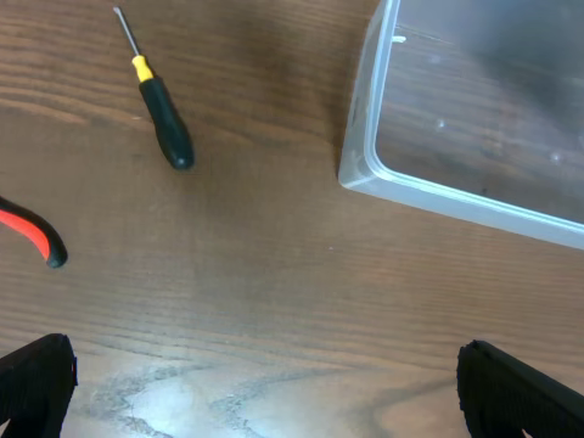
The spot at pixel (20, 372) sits 0.073m from the camera.
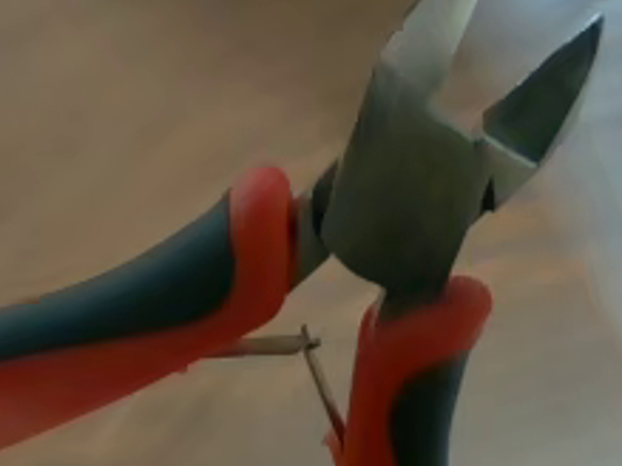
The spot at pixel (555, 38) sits 0.288m from the camera.
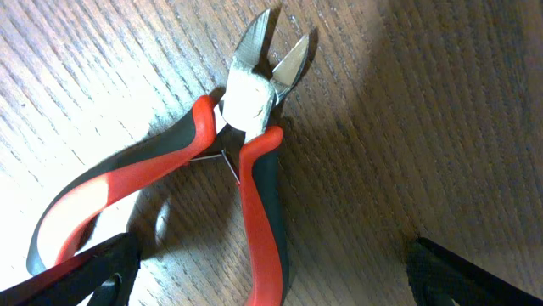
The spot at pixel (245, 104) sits 0.071m from the camera.
